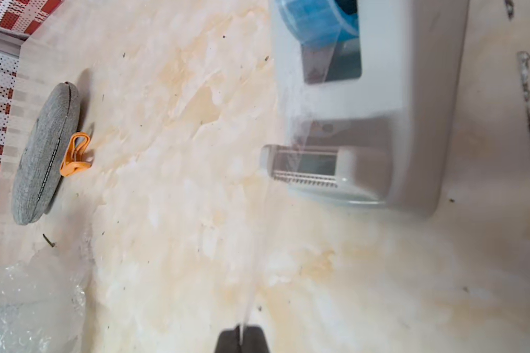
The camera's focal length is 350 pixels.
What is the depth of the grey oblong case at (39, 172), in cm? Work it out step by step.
Real span: about 15.8 cm
Opposite edges: (21, 224), (72, 83)
Apparent span = sqrt((72 - 21)^2 + (224 - 83)^2) = 150 px
Depth = focal length * real span / apparent span = 350 * 15.8 / 150 = 36.9 cm
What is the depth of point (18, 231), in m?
0.498
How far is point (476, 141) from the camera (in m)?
0.117
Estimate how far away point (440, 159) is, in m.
0.119
